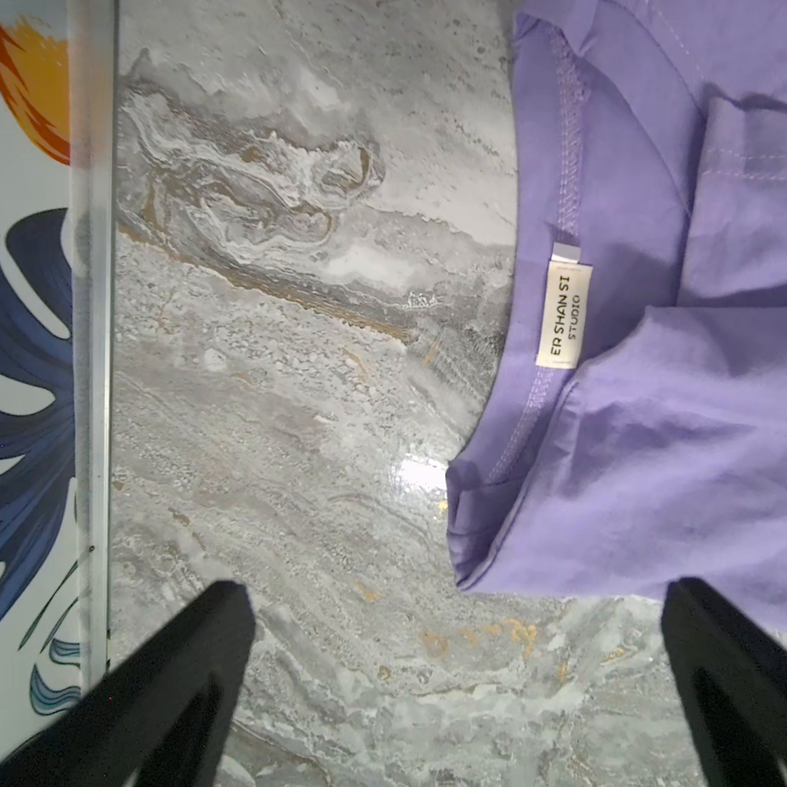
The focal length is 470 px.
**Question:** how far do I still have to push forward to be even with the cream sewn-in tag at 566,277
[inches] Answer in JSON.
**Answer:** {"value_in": 4.4}

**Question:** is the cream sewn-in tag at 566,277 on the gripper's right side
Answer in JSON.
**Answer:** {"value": true}

